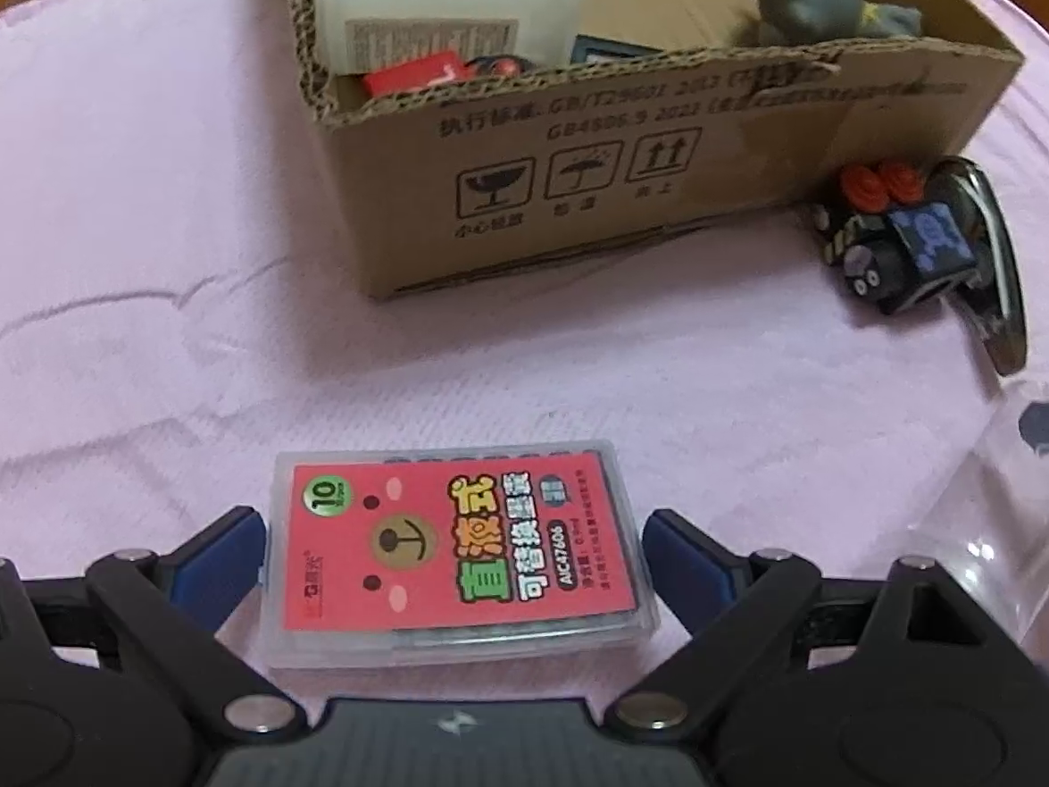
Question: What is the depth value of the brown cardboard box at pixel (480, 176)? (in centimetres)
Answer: 15.6 centimetres, roughly.

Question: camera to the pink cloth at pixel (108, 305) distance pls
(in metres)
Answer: The pink cloth at pixel (108, 305) sits about 0.196 metres away.

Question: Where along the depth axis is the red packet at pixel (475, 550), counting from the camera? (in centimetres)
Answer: 13.7 centimetres, roughly.

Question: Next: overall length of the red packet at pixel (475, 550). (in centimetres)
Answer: My estimate is 8.0 centimetres.

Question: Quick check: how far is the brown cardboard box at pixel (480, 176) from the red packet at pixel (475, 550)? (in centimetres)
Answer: About 8.7 centimetres apart.

